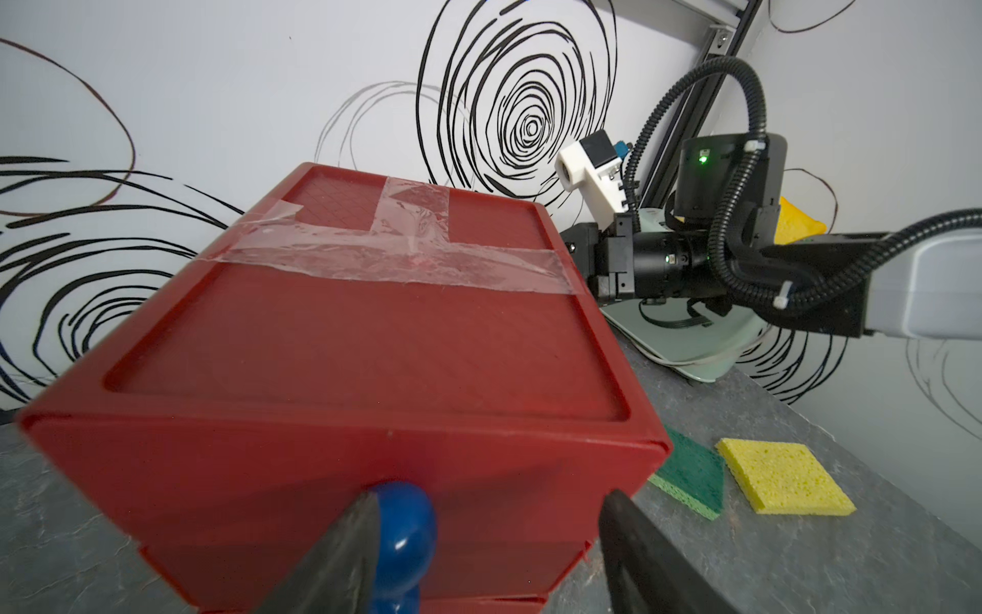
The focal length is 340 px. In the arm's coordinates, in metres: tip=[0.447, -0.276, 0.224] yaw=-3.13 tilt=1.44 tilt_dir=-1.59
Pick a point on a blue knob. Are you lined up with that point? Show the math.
Blue knob: pixel (406, 531)
Spot straight below the gripper: (488, 503)
Gap right in the image ~ -0.021 m
Gap up in the image ~ -0.002 m
Image right, in the arm's axes = (cos(yaw), sin(yaw)) = (cos(-3.13), sin(-3.13)) = (-1.000, -0.012)
Image up, in the arm's axes = (-sin(yaw), cos(yaw)) = (0.012, -1.000)
Move = gap right * image right + gap up * image up = -0.021 * (-1.000, -0.012) + (-0.002) * (0.012, -1.000) = (0.021, 0.002) m
Goal = tip + move = (0.447, -0.276) + (0.021, 0.002) = (0.468, -0.274) m
Length of the move = sqrt(0.021**2 + 0.002**2) = 0.021 m
Lined up (within 0.02 m)? 0.021 >= 0.02, so no
